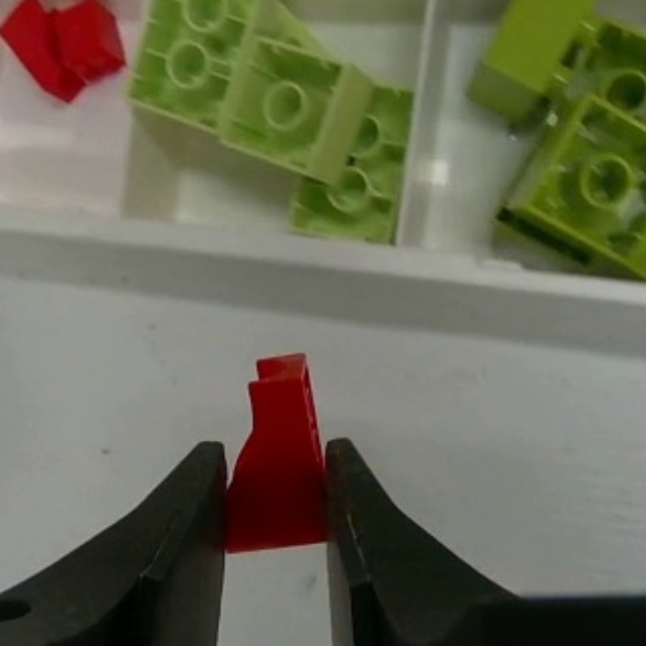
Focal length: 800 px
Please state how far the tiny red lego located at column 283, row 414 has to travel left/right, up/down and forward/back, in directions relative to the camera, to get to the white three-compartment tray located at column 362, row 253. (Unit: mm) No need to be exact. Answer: 18 mm to the right, 36 mm up, 55 mm forward
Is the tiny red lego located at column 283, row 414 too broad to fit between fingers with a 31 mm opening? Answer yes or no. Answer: no
